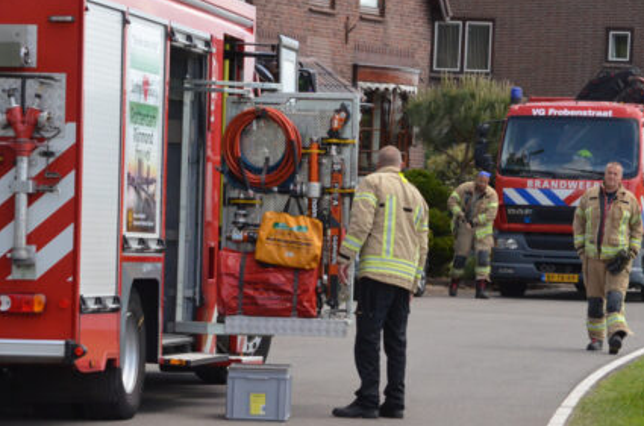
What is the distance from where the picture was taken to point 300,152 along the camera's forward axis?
13.3 m

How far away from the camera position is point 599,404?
14216 millimetres

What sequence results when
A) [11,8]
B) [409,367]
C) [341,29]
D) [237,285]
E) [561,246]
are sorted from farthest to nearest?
[341,29]
[561,246]
[409,367]
[237,285]
[11,8]

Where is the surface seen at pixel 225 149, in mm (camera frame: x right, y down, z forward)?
(-696, -457, 13522)

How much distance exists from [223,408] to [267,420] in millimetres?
939

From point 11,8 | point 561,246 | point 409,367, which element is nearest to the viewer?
point 11,8

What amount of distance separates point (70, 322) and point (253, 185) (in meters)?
2.70

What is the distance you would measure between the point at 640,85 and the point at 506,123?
2288mm

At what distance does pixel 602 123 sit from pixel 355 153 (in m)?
14.2

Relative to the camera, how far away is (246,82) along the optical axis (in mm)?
13543

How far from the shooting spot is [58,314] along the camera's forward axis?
36.2ft

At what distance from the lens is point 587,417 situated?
13411 millimetres

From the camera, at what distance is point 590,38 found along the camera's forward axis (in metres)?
51.2

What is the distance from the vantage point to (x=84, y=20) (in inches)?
435

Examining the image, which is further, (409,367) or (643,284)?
(643,284)

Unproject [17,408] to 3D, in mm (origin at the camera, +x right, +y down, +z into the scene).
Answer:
(-2106, 1351, 13055)

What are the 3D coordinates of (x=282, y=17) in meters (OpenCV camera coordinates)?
(-0.65, -3.20, 30.82)

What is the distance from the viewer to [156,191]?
1259 cm

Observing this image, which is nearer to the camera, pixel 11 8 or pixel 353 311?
pixel 11 8

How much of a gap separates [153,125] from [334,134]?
1.46m

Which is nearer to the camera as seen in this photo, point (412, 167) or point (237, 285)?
point (237, 285)

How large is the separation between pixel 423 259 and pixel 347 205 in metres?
0.76

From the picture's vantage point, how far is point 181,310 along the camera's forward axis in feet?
44.1
